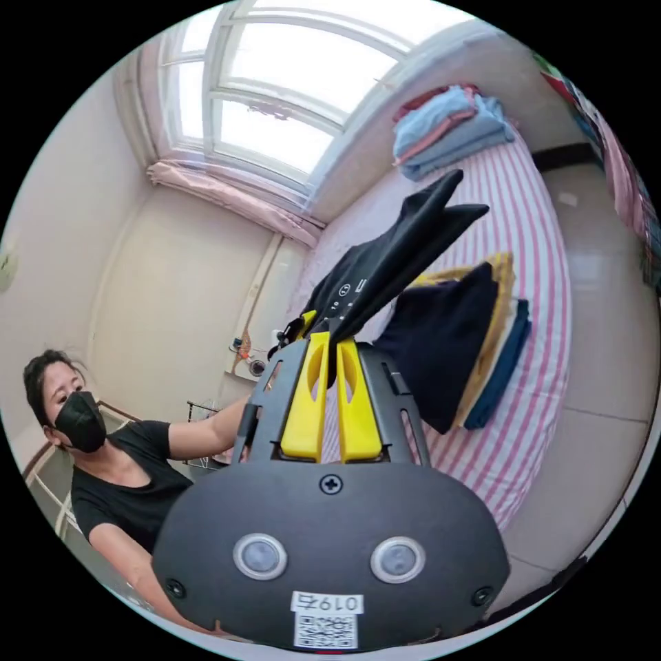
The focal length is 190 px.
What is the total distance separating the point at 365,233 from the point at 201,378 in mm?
2761

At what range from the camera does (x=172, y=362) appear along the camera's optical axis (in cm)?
217.6

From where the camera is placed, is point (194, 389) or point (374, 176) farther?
point (194, 389)

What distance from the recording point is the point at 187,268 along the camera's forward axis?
7.175 ft

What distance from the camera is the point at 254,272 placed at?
262.2 cm

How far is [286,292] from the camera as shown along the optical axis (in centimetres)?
275.2

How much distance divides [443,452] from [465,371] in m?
0.270

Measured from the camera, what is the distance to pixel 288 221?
7.506 feet

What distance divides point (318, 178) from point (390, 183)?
3.230 feet

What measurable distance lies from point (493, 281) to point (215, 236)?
316.1 cm

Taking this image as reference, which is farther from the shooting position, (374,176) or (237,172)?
(237,172)

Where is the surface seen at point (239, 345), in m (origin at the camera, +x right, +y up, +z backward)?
(-1.294, -0.143, -2.509)

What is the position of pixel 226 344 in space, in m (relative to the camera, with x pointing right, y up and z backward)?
(-1.508, -0.127, -2.526)

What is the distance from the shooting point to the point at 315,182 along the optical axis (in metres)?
1.794

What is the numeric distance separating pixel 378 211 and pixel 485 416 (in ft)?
4.672

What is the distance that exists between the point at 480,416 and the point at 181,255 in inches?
130.81

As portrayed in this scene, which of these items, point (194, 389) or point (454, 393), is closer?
point (454, 393)

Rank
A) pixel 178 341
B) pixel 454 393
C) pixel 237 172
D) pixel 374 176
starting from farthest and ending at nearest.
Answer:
pixel 178 341
pixel 237 172
pixel 374 176
pixel 454 393

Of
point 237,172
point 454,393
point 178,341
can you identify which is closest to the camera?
point 454,393

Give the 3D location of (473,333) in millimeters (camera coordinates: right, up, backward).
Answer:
(230, 3, -264)

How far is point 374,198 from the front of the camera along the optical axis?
4.474 ft

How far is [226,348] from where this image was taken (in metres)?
2.529

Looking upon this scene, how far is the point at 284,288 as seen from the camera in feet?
8.995
